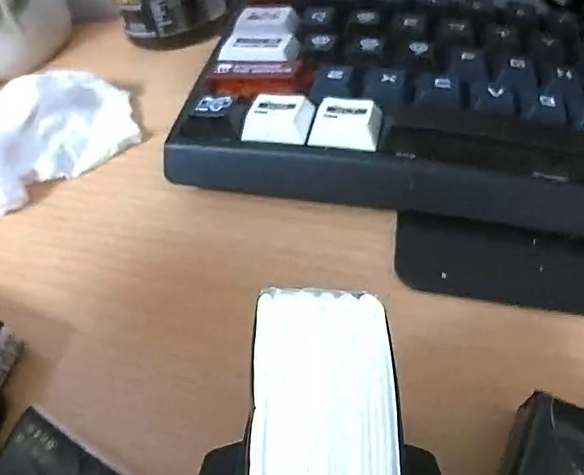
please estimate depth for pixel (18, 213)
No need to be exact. Roughly 8 inches from the viewpoint.
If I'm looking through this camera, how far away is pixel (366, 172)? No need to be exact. Close to 6 inches.
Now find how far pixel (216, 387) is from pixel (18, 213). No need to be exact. I get 5 inches.
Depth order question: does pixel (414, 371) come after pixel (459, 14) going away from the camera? No
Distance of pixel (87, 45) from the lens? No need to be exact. Close to 11 inches.
